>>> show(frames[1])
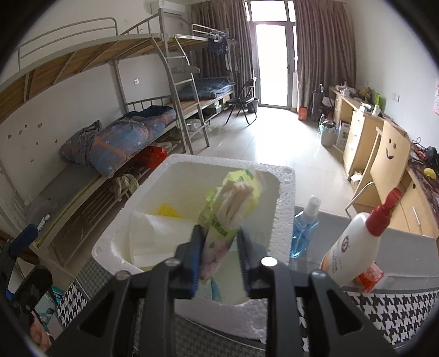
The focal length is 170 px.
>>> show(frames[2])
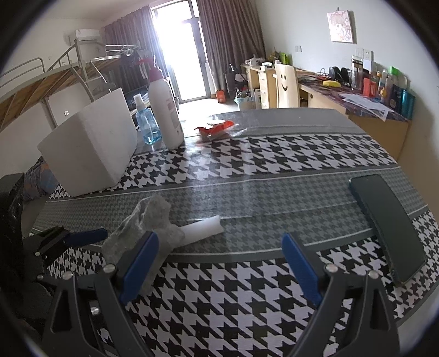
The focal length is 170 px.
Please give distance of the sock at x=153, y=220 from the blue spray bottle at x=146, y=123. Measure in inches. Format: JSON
{"answer_in": 11.0}
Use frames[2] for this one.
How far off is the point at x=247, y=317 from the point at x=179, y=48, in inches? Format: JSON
{"answer_in": 161.8}
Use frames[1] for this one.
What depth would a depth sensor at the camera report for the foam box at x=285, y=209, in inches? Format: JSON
{"answer_in": 5.7}
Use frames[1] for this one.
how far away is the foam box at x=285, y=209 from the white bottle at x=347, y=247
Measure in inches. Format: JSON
{"answer_in": 4.3}
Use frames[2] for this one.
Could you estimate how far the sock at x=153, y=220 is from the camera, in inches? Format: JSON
{"answer_in": 6.6}
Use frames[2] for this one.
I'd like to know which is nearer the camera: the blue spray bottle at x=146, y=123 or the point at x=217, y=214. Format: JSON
{"answer": "point at x=217, y=214"}
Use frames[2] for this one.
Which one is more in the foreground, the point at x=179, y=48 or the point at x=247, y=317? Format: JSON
{"answer": "point at x=247, y=317"}
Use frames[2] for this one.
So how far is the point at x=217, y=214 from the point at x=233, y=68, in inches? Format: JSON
{"answer_in": 122.2}
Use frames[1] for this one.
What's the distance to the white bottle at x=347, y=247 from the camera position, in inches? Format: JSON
{"answer_in": 5.9}
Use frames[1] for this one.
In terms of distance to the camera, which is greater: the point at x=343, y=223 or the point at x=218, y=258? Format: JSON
{"answer": "point at x=343, y=223"}
